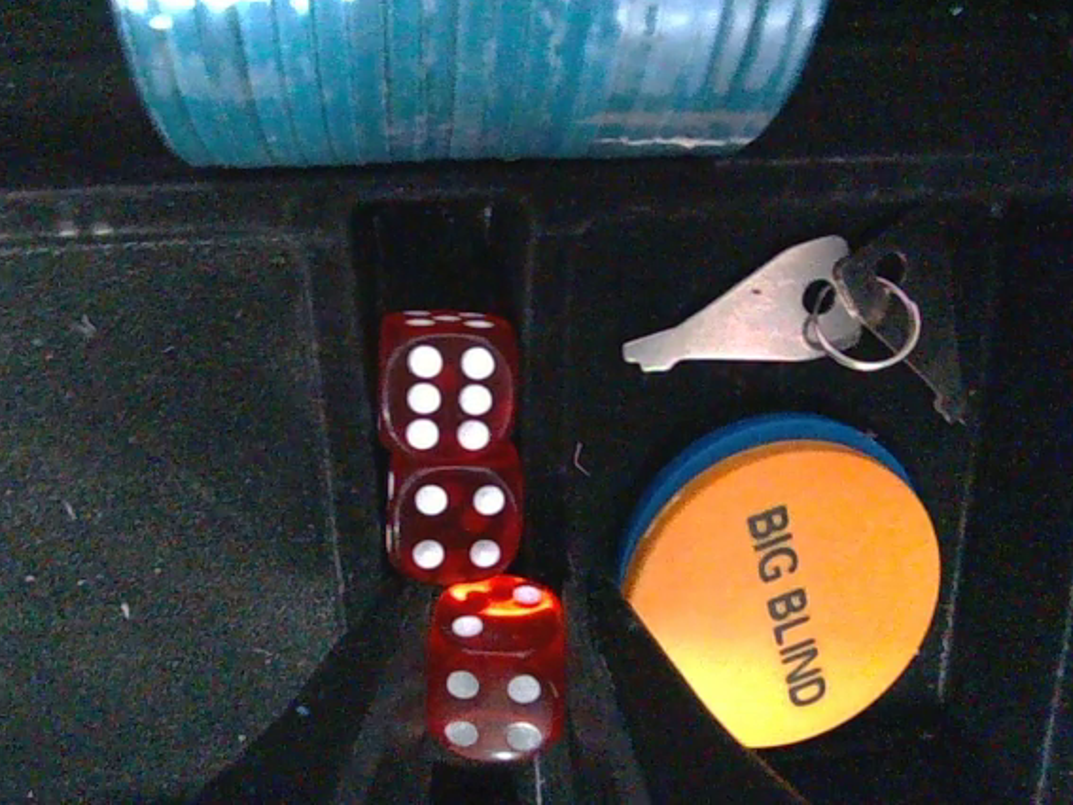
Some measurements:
Operator: Taking error as where the robot ended minus where it should be, in image x increasing rightward: if it should be at the red die located at x=494, y=644 but ended at the orange Big Blind disc, is the error positive or negative?
[A] positive [B] negative
Robot: A
Operator: In a list sorted by decreasing x-coordinate, would an object exactly at the image centre come before or after the orange Big Blind disc?
[A] before [B] after
Robot: B
